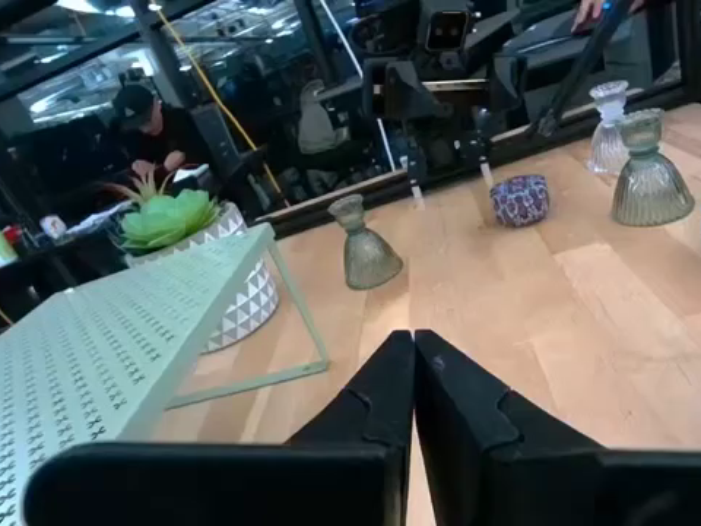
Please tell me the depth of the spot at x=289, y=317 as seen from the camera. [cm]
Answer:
54.0 centimetres
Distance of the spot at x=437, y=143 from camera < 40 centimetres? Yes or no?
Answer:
no
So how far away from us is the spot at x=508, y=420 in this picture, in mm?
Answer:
64 millimetres
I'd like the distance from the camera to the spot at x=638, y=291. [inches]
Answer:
14.0 inches
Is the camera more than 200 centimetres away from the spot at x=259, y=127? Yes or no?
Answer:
yes
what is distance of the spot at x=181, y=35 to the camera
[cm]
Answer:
287.9 centimetres
